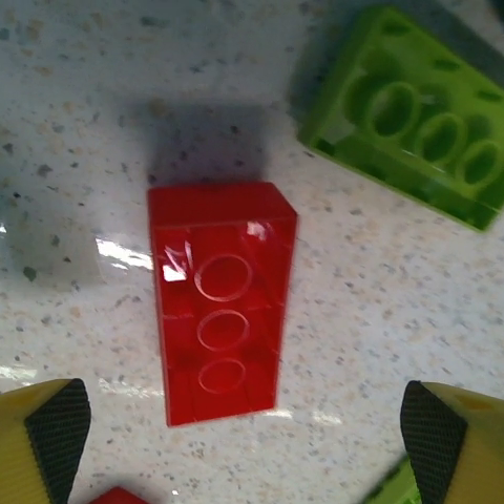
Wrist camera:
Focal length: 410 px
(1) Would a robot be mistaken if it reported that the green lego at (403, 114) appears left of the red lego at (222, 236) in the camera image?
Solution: yes
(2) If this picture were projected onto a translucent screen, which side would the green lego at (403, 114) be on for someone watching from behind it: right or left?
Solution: left
